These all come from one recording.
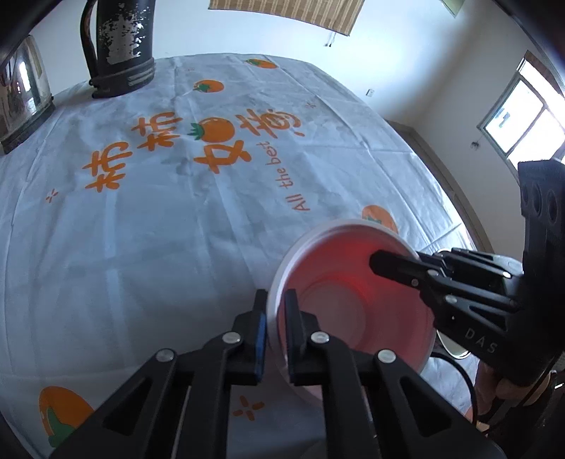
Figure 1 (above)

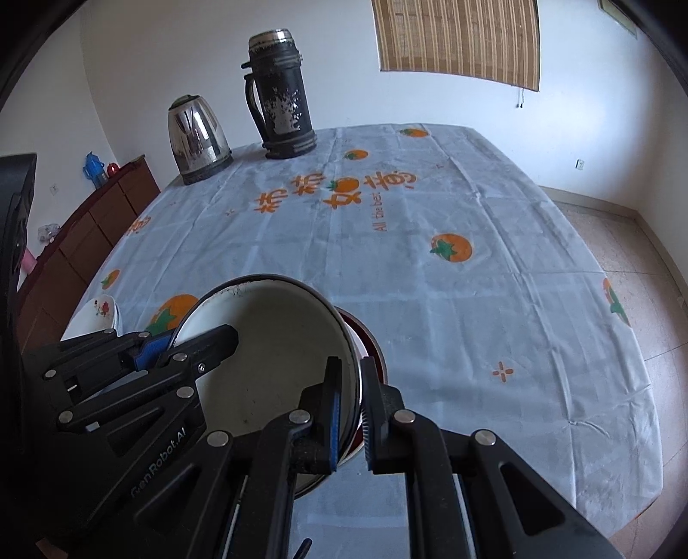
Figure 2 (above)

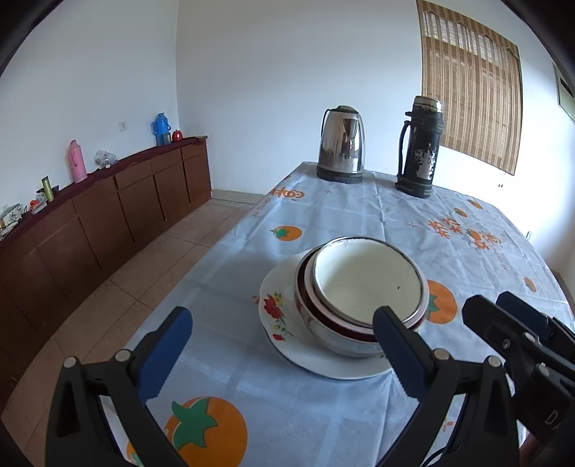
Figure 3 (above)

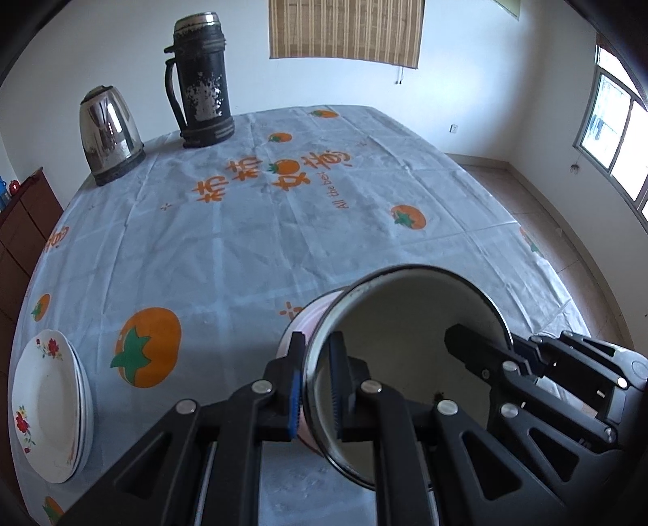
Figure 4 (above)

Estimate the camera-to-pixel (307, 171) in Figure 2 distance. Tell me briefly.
19.3 in, roughly.
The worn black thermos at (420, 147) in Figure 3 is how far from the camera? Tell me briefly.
20.5 in from the camera.
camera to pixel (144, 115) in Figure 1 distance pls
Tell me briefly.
The camera is 8.5 in from pixel (144, 115) in Figure 1.
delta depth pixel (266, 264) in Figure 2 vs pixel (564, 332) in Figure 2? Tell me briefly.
About 4.4 in.
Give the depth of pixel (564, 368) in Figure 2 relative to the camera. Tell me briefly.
That's 7.4 in.
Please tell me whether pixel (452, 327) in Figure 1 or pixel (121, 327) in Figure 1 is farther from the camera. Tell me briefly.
It would be pixel (121, 327) in Figure 1.
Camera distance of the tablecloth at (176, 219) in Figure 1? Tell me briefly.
It's roughly 6.4 in from the lens.
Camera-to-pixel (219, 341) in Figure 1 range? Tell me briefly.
Pixel (219, 341) in Figure 1 sits about 3.0 in away.
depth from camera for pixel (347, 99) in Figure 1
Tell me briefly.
The depth is 15.6 in.
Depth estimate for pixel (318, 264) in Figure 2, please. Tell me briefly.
Estimated at 12.2 in.
